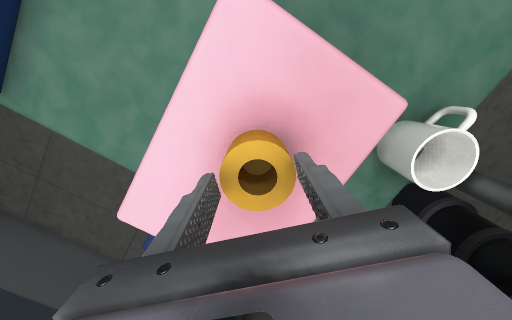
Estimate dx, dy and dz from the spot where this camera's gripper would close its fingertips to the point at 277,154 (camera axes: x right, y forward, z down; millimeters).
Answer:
(19, 1, -18)

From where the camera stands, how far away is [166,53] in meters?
0.333

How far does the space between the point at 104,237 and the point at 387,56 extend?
1.621m

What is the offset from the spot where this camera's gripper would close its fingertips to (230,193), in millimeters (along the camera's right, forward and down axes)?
(-24, 13, 18)

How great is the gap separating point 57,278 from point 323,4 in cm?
163.1

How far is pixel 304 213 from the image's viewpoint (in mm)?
263

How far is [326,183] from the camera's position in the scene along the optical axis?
11.6 centimetres

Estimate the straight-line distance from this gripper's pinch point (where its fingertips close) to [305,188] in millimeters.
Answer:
49

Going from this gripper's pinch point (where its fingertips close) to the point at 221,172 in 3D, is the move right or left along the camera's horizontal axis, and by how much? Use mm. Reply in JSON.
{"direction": "left", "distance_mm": 31}

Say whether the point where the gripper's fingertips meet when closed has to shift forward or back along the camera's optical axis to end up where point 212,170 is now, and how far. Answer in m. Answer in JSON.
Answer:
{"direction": "forward", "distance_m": 0.060}

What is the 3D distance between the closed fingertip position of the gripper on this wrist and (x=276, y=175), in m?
0.025

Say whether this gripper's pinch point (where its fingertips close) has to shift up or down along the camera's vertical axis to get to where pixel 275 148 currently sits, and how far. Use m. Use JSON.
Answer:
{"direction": "up", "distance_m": 0.023}

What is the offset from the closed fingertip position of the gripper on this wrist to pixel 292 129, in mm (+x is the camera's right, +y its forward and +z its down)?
(39, 45, -46)

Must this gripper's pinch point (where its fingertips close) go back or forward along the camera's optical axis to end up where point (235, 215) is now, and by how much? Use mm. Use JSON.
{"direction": "forward", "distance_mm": 79}

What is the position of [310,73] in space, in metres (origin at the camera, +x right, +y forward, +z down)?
(0.054, 0.212, -0.086)

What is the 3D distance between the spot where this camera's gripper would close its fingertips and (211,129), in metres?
0.080

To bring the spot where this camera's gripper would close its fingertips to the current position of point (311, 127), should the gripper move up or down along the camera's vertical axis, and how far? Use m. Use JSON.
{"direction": "up", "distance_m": 0.048}

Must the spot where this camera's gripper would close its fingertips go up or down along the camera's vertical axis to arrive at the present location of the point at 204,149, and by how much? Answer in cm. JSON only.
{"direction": "up", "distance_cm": 2.5}

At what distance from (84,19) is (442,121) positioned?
23.49 inches

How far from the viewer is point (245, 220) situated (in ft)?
0.874
